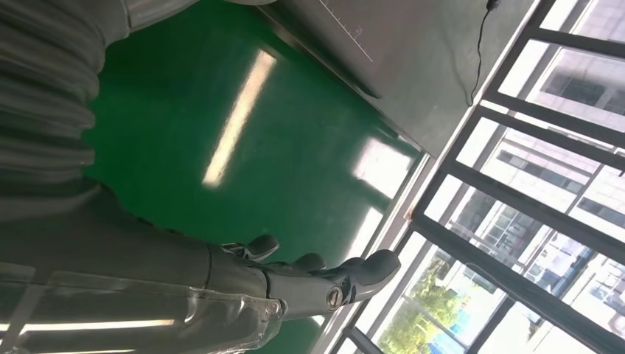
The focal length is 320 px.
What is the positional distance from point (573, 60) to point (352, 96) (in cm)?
267.1

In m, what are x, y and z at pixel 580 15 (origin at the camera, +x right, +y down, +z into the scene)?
(1.864, -1.151, 2.183)

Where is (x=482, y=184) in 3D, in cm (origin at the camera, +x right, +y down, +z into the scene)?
(127.3, 2.1, 235.1)

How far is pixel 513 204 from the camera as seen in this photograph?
223.1cm

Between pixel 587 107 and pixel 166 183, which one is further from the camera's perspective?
pixel 587 107

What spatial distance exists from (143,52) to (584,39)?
2.900 meters

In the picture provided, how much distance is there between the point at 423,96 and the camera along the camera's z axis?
0.475 meters

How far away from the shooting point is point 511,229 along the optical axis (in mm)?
2211

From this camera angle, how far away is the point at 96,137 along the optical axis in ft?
0.700

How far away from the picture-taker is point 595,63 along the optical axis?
2.142 meters

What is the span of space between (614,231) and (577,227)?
17.6 cm

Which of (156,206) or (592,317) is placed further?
(592,317)

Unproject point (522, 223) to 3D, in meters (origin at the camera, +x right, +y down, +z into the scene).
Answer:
(1.467, 0.296, 2.183)

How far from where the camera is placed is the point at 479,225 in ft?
7.642

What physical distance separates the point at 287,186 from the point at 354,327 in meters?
2.450

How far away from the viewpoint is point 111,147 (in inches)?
8.76

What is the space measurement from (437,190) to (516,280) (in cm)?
80.9

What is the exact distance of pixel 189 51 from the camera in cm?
22.8

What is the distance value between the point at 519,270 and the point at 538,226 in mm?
321

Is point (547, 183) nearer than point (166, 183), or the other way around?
point (166, 183)

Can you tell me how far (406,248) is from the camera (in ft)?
8.348
